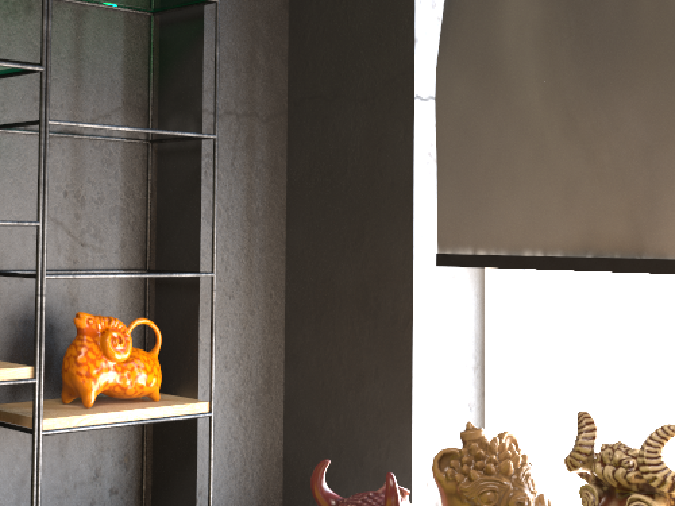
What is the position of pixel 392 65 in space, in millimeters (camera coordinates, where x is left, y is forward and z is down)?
(-133, 2930, -461)

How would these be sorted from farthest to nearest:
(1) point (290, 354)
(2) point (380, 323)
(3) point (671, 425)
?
1. (1) point (290, 354)
2. (2) point (380, 323)
3. (3) point (671, 425)

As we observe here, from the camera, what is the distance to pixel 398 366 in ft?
9.58

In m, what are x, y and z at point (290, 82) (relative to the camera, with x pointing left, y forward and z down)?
(0.12, 3.17, -0.45)

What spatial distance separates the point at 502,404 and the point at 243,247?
2.49 ft

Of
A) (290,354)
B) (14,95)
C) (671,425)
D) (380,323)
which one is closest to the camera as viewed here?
(671,425)

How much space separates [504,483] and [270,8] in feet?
5.32

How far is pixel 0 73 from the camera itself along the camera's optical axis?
263 centimetres

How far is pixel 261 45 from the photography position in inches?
122

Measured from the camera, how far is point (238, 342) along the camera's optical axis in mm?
3071

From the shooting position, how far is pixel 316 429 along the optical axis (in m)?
3.11

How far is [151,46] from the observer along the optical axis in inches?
121

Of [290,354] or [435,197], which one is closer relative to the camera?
[435,197]

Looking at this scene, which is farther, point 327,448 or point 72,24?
point 327,448

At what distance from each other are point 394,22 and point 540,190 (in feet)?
1.95

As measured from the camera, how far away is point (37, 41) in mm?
2818

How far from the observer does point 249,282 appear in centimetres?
309

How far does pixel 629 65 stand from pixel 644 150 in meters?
0.17

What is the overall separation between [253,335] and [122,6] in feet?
2.99

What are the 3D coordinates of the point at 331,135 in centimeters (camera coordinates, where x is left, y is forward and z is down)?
(2, 307, -30)

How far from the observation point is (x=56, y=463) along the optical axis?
289 cm

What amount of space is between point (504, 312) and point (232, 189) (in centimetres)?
75
